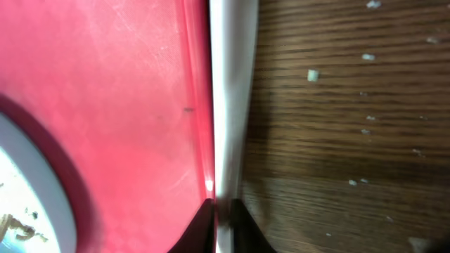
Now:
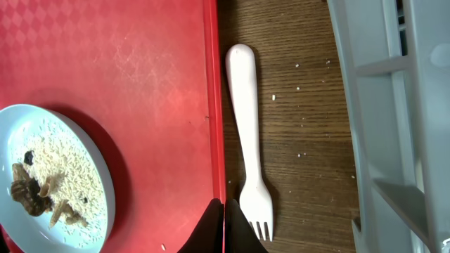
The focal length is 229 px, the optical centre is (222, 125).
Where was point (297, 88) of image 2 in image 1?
[365, 58]
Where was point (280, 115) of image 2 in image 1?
[322, 110]
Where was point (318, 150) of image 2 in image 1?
[392, 177]
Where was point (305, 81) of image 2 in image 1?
[386, 40]
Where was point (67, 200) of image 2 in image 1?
[11, 215]
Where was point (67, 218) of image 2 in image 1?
[17, 236]
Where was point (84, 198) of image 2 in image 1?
[32, 213]
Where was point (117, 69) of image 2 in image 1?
[34, 24]
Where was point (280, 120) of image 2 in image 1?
[321, 119]
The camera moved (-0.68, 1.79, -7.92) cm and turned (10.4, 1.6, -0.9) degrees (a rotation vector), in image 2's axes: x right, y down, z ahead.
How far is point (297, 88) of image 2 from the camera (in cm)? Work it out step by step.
Same point in image 1: (365, 58)
Lens distortion: small
With the camera's turn undone = (365, 58) rotated by (-10.4, -1.6, 0.9) degrees = (352, 104)
Disparity in x = 352 - 297 = 55 px
Pixels from centre = 352 - 222 = 130 px
Depth = (focal length * move right - pixels from centre * move ahead) / disparity = (229 * (-0.68) - 130 * (-7.92)) / 55 = (-155.72 - (-1029.6)) / 55 = 873.88 / 55 = 15.9 cm
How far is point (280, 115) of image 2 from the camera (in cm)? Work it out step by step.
Same point in image 1: (322, 110)
Lens distortion: small
With the camera's turn undone = (322, 110) rotated by (-10.4, -1.6, 0.9) degrees = (315, 153)
Disparity in y = 153 - 115 = 38 px
Pixels from centre = 153 - 125 = 28 px
Depth = (focal length * move down - pixels from centre * move ahead) / disparity = (229 * 1.79 - 28 * (-7.92)) / 38 = (409.91 - (-221.76)) / 38 = 631.67 / 38 = 16.6 cm
